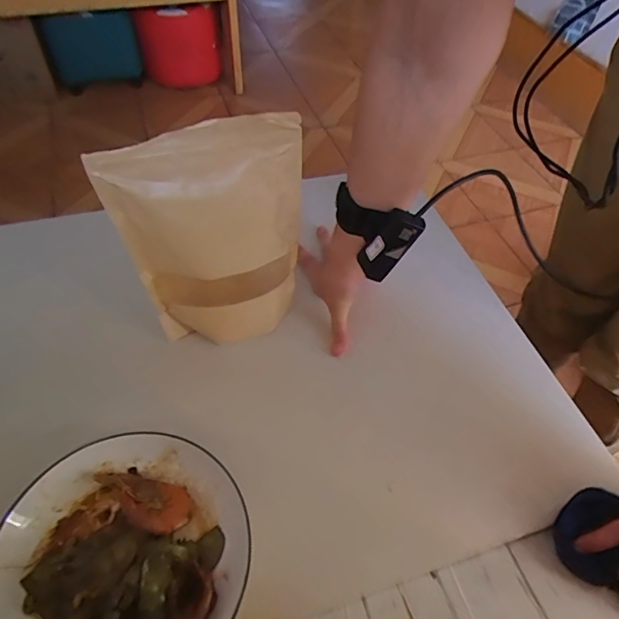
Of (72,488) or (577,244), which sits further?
(577,244)

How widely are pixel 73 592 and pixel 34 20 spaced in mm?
1362

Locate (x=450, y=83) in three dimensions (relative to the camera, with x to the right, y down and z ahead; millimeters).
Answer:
(102, -163, 345)

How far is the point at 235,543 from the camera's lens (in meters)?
0.41

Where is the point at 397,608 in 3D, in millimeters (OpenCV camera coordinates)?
(76, 258, 412)

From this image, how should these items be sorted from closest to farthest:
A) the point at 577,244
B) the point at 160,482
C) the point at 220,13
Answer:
the point at 160,482 < the point at 577,244 < the point at 220,13

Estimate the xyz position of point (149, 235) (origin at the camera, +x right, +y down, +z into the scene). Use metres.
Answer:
(-0.144, -0.067, 0.430)

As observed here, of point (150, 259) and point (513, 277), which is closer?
point (150, 259)

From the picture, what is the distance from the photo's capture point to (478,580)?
16.79 inches

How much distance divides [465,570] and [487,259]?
1.05 meters

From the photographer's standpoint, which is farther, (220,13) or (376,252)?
(220,13)

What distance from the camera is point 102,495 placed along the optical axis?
1.404ft

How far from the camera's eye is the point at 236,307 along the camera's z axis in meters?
0.50

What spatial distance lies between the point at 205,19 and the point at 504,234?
1373 mm

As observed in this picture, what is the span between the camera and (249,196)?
437 mm

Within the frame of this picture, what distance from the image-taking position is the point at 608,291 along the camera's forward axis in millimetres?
618

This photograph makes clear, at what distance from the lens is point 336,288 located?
0.53 m

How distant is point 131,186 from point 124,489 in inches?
10.23

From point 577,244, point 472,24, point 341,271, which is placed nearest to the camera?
point 472,24

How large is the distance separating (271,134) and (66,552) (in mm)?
386

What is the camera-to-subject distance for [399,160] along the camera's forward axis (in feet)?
1.34

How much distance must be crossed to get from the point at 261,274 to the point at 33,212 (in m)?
1.33

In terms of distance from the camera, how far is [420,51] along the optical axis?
0.33 meters
